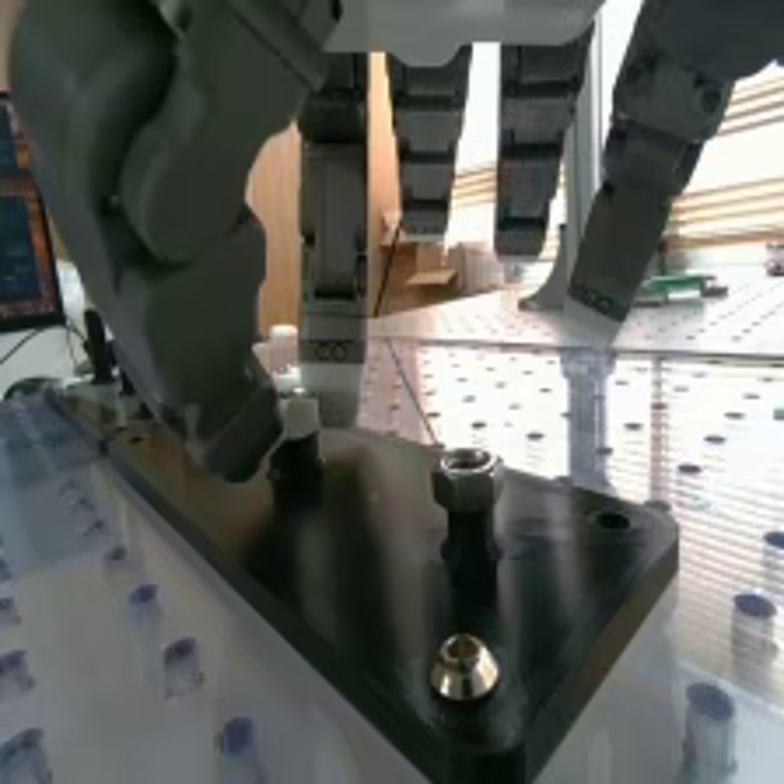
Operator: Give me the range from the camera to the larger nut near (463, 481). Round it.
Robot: About 9 centimetres from the camera.
